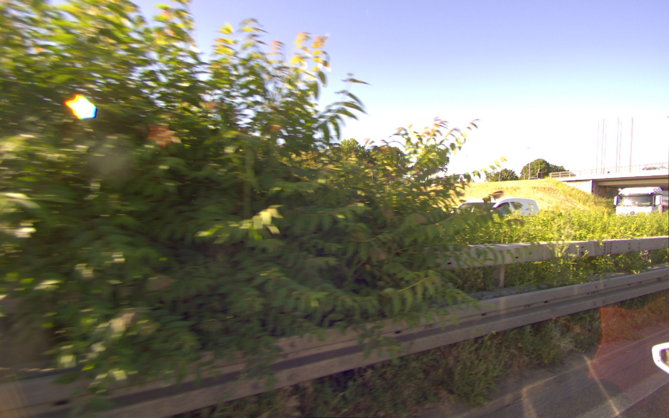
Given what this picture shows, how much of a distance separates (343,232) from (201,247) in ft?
2.74

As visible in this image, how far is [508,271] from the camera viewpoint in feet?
12.8

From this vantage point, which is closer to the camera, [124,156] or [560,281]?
[124,156]

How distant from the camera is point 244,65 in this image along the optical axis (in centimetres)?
187

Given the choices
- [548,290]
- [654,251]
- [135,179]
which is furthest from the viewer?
[654,251]

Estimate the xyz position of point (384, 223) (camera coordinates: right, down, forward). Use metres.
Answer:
(0.33, 0.08, 2.41)

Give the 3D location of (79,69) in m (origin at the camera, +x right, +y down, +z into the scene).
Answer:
(-1.29, -0.69, 1.72)

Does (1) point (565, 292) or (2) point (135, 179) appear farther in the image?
(1) point (565, 292)

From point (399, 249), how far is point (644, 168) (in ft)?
237

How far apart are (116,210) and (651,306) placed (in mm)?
6667

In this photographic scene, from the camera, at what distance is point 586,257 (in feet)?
17.1

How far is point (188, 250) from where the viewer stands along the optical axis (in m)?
1.93

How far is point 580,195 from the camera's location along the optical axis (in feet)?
176

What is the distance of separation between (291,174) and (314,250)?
45cm

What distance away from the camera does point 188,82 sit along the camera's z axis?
6.50ft

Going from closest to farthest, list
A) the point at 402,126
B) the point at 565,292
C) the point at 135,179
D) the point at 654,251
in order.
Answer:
the point at 135,179, the point at 402,126, the point at 565,292, the point at 654,251

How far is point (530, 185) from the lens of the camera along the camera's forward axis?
60.6 meters

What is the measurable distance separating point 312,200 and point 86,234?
3.82ft

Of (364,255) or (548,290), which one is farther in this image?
(548,290)

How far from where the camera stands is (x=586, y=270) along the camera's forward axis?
444cm

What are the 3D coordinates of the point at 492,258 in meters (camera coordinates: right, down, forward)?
(1.10, 0.32, 2.44)

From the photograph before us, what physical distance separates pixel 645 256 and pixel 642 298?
1040mm

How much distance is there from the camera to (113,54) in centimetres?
157
